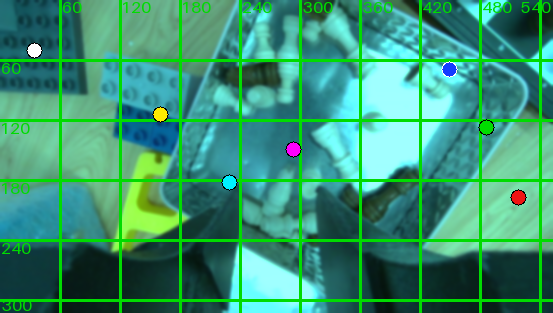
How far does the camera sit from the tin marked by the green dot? Roughly 17.5 centimeters from the viewpoint.
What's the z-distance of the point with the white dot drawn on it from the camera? 23.0 centimeters from the camera.
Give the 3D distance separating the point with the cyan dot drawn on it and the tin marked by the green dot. That's roughly 18.6 centimeters.
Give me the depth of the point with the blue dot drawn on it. The depth is 19.3 centimeters.
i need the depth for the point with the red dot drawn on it The depth is 20.8 centimeters.
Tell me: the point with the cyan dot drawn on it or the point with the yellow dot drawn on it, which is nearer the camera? It looks like the point with the yellow dot drawn on it is nearer.
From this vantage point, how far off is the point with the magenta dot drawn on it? I'd estimate 22.2 centimeters.
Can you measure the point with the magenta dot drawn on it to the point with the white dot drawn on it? Around 22.8 centimeters, point to point.
